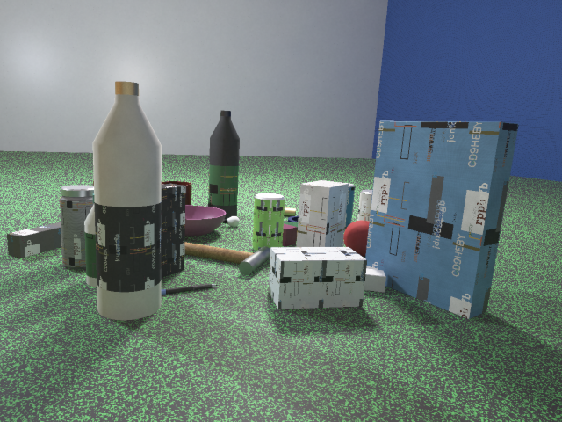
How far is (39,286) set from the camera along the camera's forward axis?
0.613 m

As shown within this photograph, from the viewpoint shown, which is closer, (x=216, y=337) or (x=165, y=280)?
(x=216, y=337)

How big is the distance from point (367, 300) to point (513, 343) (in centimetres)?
19.8

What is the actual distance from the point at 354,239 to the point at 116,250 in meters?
0.512

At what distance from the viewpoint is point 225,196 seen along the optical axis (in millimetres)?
1164

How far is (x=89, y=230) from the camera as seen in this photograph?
61.2 centimetres

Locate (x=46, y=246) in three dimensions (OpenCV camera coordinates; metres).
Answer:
(-0.473, 0.072, 0.777)

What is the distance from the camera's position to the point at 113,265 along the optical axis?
0.512 meters

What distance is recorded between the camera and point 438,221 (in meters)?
0.641

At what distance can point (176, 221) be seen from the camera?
0.698 metres

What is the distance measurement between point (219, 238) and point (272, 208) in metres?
0.188

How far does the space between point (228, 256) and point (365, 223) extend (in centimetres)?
30.3

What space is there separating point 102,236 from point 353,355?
34.8 centimetres

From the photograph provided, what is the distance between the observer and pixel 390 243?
2.335 ft

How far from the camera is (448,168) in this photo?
62.3 cm

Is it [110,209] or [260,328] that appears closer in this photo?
[110,209]

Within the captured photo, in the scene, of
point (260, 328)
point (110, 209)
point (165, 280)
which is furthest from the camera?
point (165, 280)

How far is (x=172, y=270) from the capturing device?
70.7 cm

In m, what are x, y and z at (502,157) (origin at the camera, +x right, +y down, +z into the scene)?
(0.305, -0.073, 0.586)

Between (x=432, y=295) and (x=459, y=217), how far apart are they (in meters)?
0.133

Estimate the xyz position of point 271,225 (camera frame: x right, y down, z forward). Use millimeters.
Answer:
(-21, 31, 853)

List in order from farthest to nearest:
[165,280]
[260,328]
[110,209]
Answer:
1. [165,280]
2. [260,328]
3. [110,209]
